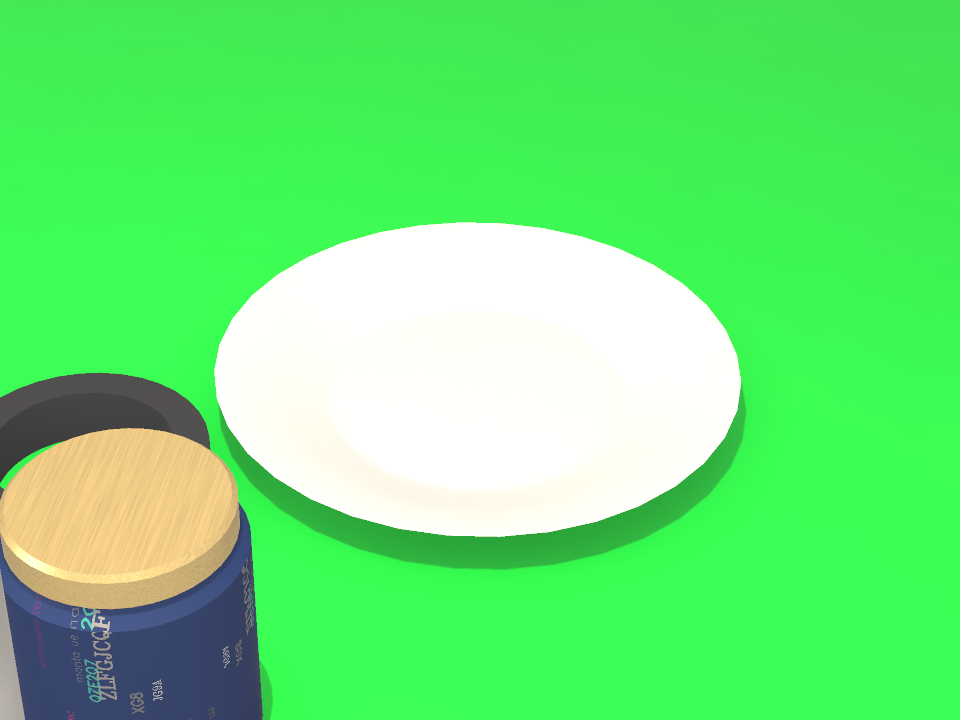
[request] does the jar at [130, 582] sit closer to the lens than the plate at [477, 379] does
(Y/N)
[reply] Y
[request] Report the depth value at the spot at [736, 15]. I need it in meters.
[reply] 1.216
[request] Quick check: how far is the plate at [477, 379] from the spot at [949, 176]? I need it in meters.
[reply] 0.313
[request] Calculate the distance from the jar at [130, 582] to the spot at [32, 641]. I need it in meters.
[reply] 0.047
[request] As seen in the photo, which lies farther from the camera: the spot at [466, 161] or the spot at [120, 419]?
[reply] spot at [466, 161]
